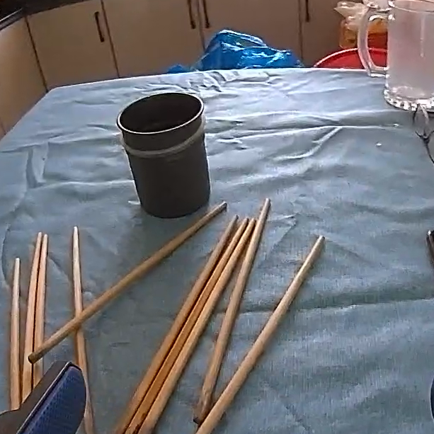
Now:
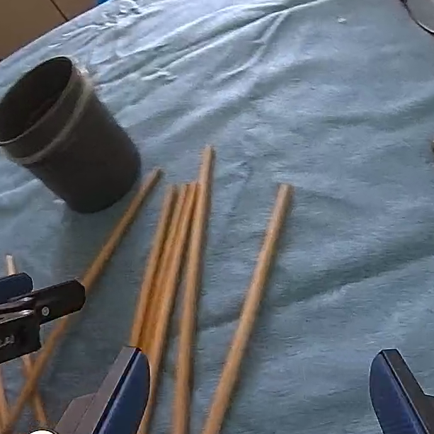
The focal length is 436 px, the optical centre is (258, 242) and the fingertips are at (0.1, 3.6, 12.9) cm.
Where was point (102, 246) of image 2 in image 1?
[166, 243]
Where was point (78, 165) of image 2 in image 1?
[173, 176]
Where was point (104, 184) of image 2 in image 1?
[181, 200]
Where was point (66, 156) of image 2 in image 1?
[168, 166]
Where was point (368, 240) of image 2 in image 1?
[373, 281]
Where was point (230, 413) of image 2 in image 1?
[254, 369]
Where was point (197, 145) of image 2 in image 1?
[256, 197]
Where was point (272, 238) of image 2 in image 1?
[306, 266]
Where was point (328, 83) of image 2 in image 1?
[360, 183]
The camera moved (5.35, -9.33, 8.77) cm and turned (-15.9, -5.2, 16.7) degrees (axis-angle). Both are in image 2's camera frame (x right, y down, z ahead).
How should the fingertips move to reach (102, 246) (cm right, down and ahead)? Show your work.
Match in image 1: (166, 243)
Lens distortion: small
Without the rotation = (166, 243) rotated by (15.9, 5.2, -16.7) degrees = (191, 143)
Shift in y = 143 - 246 = -103 px
Pixels from centre = 143 - 242 = -99 px
Depth = (focal length × move down - pixels from centre × move ahead) / shift = (436 × (-9.33) - (-99) × 8.77) / (-103) = (-4067.88 - (-868.23)) / (-103) = -3199.65 / (-103) = 31.1 cm
Right of the camera ≈ -11.7 cm
Down from the camera ≈ 0.3 cm
Offset = (right, down, depth) - fingertips = (-11.7, 0.3, 31.1) - (0.1, 3.6, 12.9) = (-11.8, -3.3, 18.2) cm
If I closed now, would that point be between the fingertips? no
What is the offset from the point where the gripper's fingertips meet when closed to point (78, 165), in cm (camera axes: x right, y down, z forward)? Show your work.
Match in image 1: (173, 176)
Lens distortion: too large to triangulate
Estimated depth ≈ 28.2 cm
Right of the camera ≈ -12.6 cm
Down from the camera ≈ -5.4 cm
Offset = (right, down, depth) - fingertips = (-12.6, -5.4, 28.2) - (0.1, 3.6, 12.9) = (-12.7, -9.0, 15.3) cm
If I closed now, would that point be between the fingertips? no
